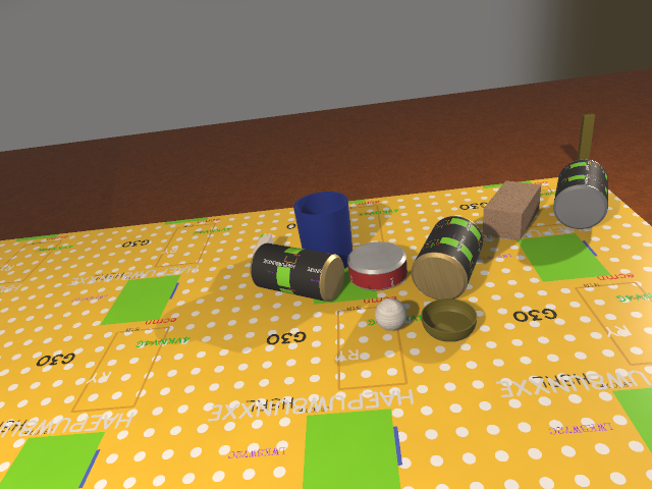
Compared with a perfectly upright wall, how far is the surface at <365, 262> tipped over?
90°
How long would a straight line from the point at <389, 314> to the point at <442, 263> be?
9.6 centimetres
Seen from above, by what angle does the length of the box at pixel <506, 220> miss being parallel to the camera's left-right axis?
56°
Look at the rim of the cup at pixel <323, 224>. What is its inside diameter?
7.4 centimetres
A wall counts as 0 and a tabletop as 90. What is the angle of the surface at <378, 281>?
0°
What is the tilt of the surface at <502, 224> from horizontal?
90°
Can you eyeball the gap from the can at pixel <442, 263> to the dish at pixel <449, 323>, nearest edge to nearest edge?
1.3 centimetres
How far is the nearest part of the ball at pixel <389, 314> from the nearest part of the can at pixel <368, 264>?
5.8 centimetres
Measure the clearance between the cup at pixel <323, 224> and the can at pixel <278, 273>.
1.4 centimetres
